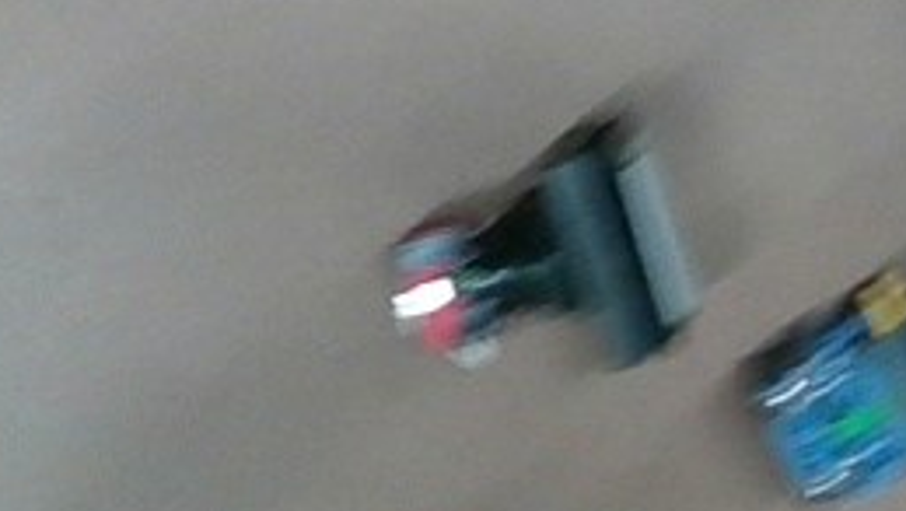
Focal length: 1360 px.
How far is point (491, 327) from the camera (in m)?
0.309
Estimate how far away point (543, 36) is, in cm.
31.7
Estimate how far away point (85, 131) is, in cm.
31.7
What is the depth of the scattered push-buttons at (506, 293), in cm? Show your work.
Physical size ≈ 6.7 cm
Endpoints: (414, 339), (671, 211)
Apparent size = √((671 − 414)² + (339 − 211)²) = 287 px
Distance = focal length × physical size ÷ apparent size = 1360 × 6.7 ÷ 287 = 31.7 cm
